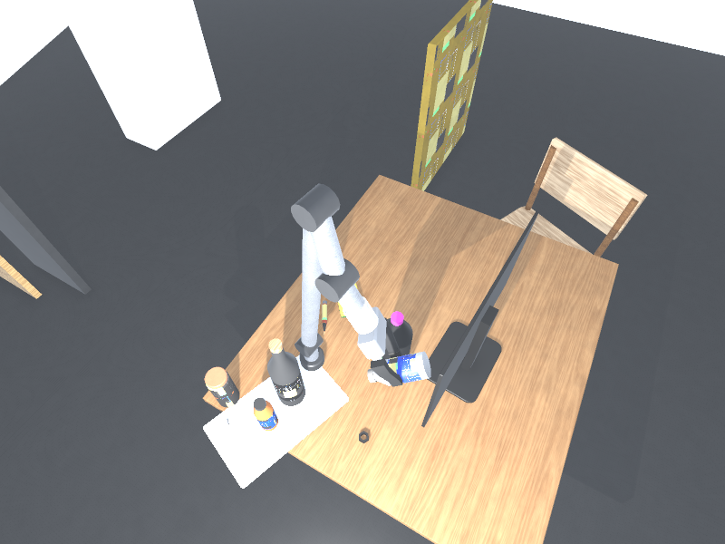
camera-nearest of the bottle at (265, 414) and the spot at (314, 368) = bottle at (265, 414)
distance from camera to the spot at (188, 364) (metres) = 2.1
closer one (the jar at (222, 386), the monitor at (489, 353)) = jar
